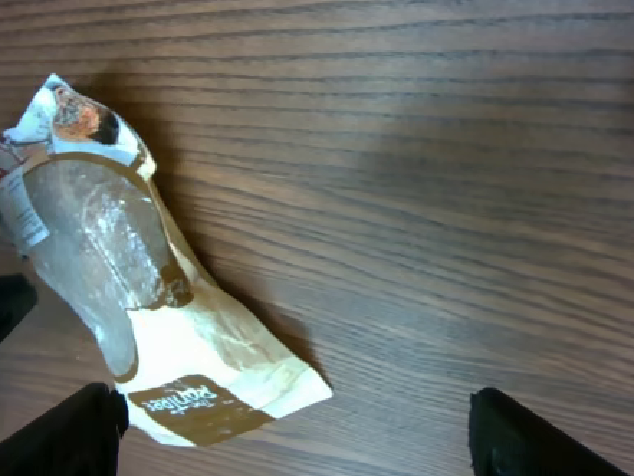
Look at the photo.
For this image, determine the depth of the surface at (46,59). 9.6 inches
Compare the surface at (511,15) with the surface at (416,298): which one is closer to the camera? the surface at (511,15)
What is the depth value of the surface at (216,183)? 9.5 inches
